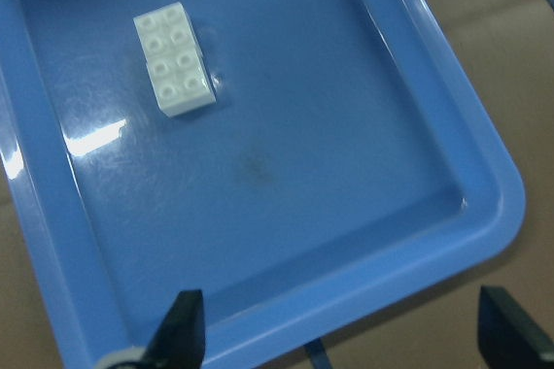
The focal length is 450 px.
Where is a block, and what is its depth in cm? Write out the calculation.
Position in the image: (174, 58)
Opposite edges: (159, 9), (189, 109)
Size in the image = √((189 - 159)² + (109 - 9)²) = 104 px
Real size ≈ 6.7 cm
Depth = focal length × real size / size in the image = 450 × 6.7 / 104 = 29.0 cm
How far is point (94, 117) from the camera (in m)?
0.293
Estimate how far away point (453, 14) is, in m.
0.305
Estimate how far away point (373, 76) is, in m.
0.295
